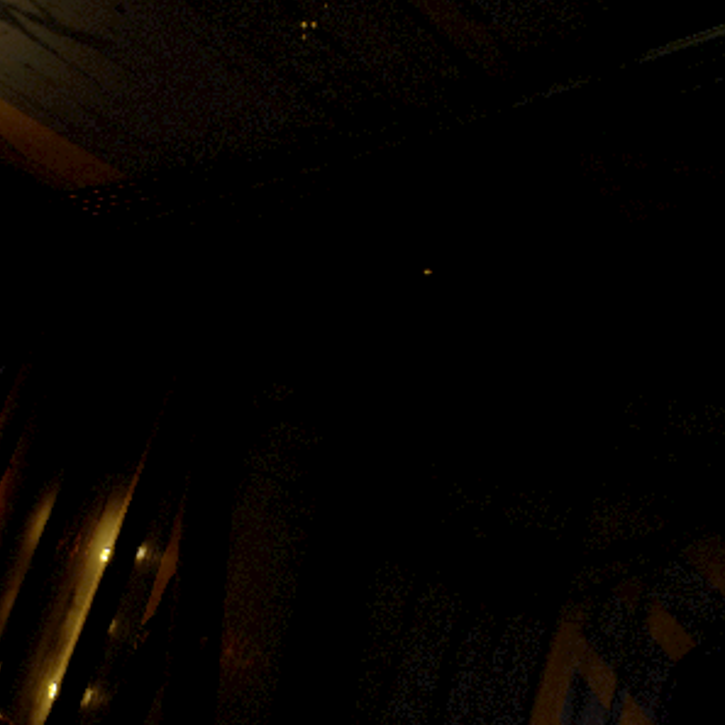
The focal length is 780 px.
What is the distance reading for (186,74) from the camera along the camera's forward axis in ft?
14.7

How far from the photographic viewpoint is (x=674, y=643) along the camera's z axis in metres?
4.07

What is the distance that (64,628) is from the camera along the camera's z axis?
779cm

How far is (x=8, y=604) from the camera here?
7.36 meters

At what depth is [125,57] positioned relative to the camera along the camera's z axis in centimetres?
450

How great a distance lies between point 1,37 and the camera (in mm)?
4733

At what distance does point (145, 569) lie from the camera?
7.24 m
